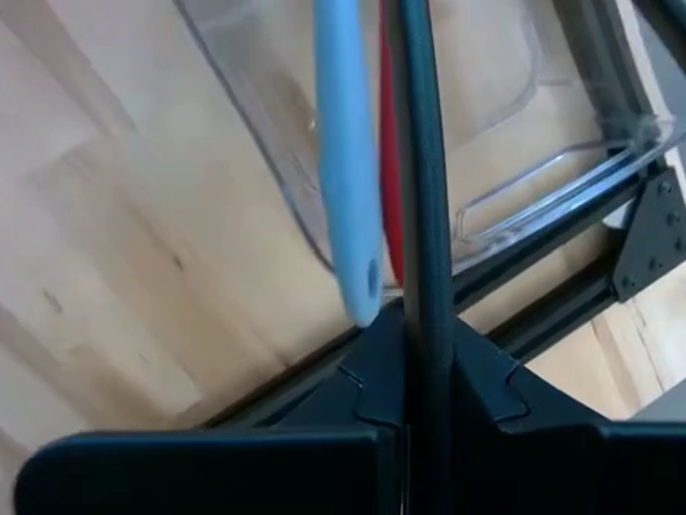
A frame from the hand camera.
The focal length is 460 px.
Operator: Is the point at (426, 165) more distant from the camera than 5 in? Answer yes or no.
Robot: No.
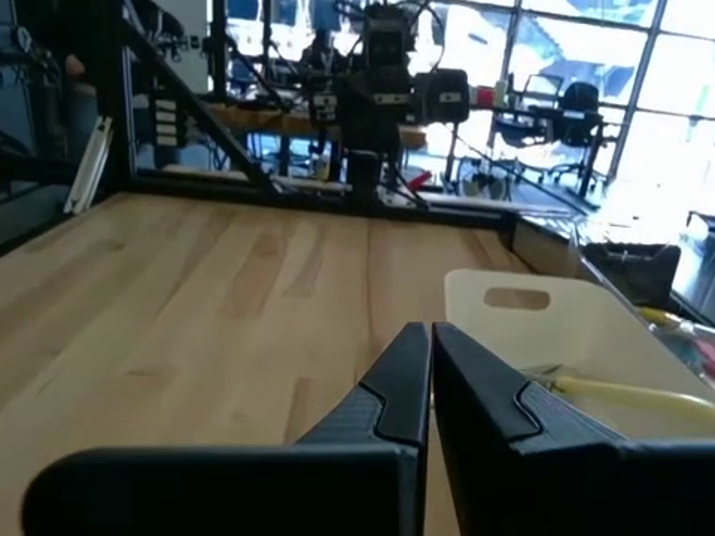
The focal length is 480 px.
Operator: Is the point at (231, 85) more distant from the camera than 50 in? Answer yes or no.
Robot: Yes.
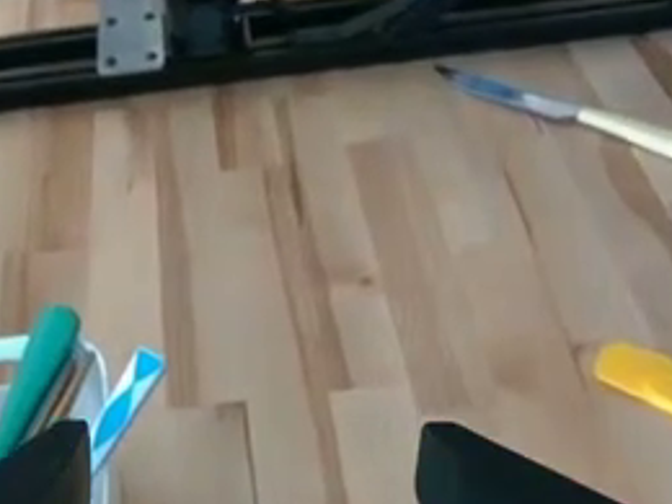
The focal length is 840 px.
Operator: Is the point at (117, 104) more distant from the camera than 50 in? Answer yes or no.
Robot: No.
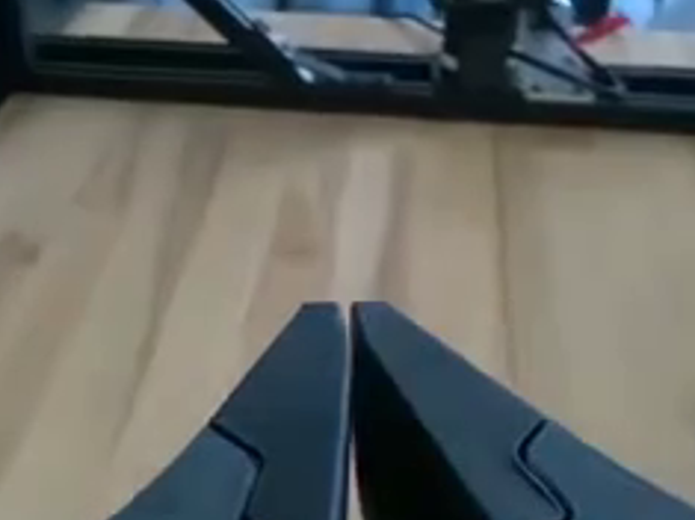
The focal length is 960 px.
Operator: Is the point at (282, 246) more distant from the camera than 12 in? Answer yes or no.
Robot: Yes.
